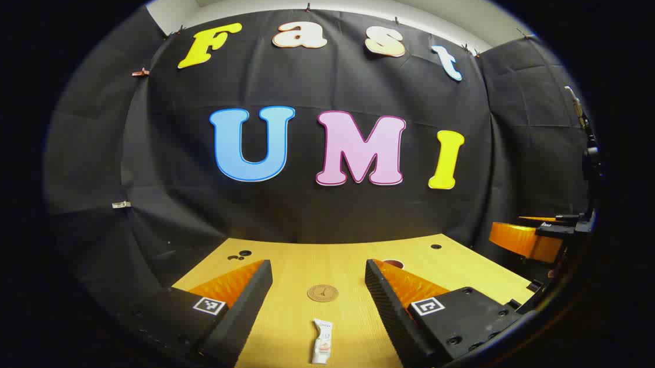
How far is the round coaster at (322, 293) to the surface at (327, 248)?
A. 288 millimeters
B. 132 millimeters
C. 626 millimeters
Answer: A. 288 millimeters
Depth reading at the round coaster at (322, 293)?
A. 441 millimeters
B. 261 millimeters
C. 154 millimeters
D. 91 millimeters
Answer: A. 441 millimeters
Please verify whether the lens is less than 300 millimeters from the surface at (278, 114).
A. No
B. Yes
Answer: A. No
Given the surface at (310, 177) and the surface at (393, 273), return the one closer to the camera.
A. the surface at (310, 177)
B. the surface at (393, 273)
Answer: B. the surface at (393, 273)
Please report the distance between the lens and the surface at (314, 188).
A. 513 millimeters
B. 260 millimeters
C. 365 millimeters
D. 719 millimeters
Answer: D. 719 millimeters
